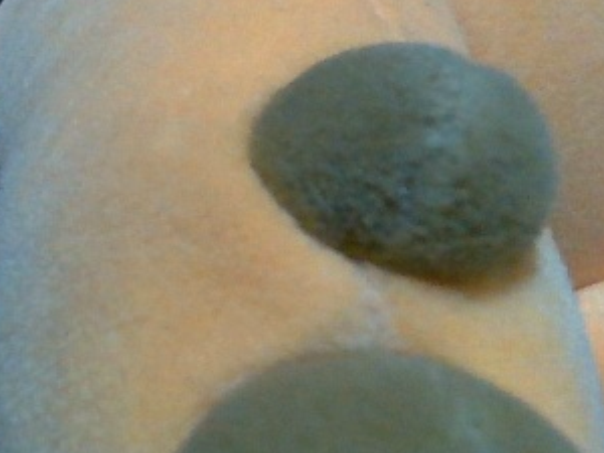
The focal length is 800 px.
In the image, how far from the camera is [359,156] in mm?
66

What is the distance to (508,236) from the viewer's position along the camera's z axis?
0.223ft

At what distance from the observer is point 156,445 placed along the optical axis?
6.4 centimetres

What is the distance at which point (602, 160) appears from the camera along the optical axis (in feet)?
0.38

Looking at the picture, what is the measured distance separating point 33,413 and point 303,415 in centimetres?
2.3

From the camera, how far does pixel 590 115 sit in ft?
0.37

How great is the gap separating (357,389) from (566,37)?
0.07m

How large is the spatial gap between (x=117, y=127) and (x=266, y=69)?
15mm

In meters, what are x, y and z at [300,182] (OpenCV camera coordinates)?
(0.000, -0.004, 0.067)

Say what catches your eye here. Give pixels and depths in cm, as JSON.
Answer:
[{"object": "plush toy", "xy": [327, 160], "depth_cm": 6.6}]

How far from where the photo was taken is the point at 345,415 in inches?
2.46

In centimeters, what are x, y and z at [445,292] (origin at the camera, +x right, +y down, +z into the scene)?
(1.1, 0.5, 6.8)

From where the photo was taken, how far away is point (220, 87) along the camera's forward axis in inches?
2.80

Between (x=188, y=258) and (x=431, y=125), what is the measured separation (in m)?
0.02

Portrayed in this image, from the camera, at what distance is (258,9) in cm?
7.9
